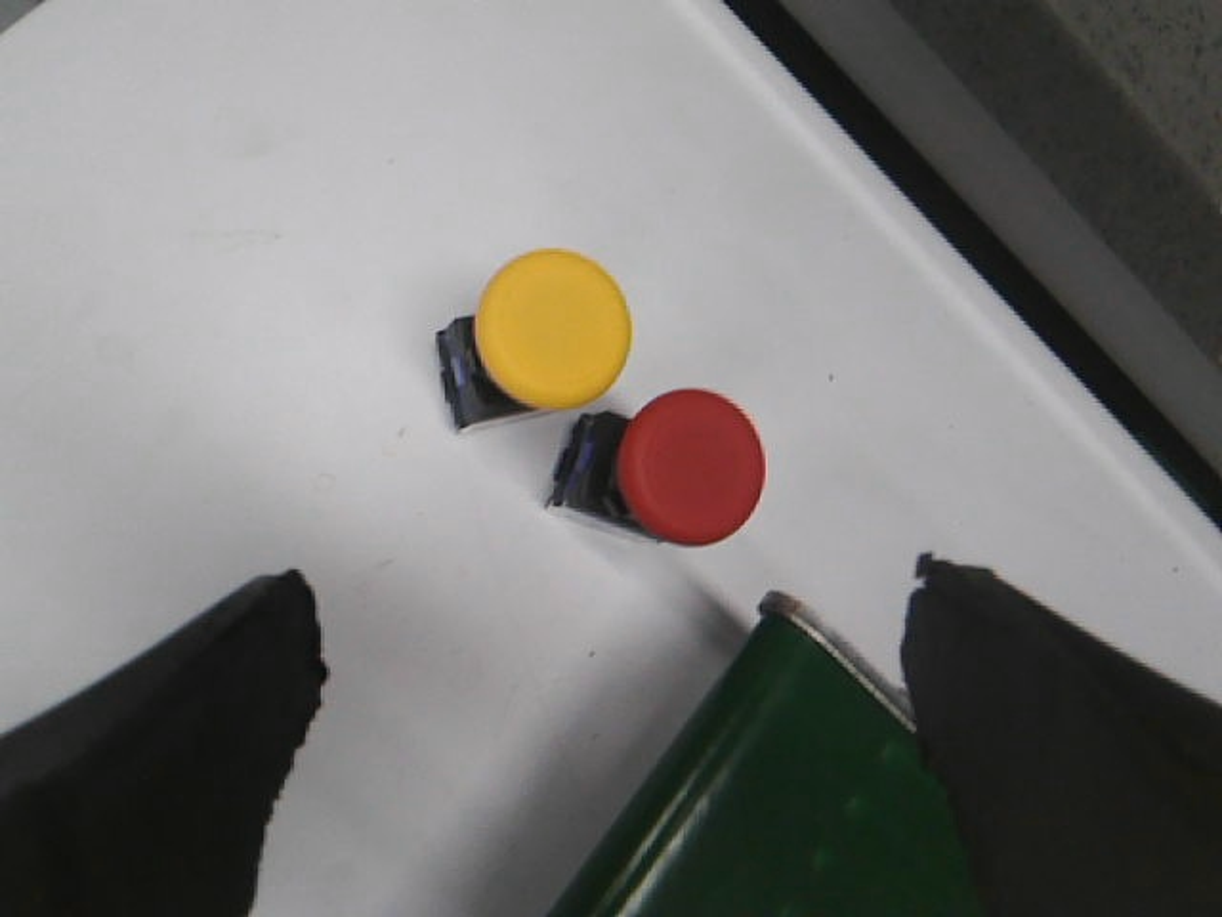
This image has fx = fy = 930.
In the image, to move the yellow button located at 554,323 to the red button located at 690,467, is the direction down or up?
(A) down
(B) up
A
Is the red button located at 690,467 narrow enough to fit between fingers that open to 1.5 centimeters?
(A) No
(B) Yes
A
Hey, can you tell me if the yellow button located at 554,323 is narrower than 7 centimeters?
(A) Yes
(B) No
A
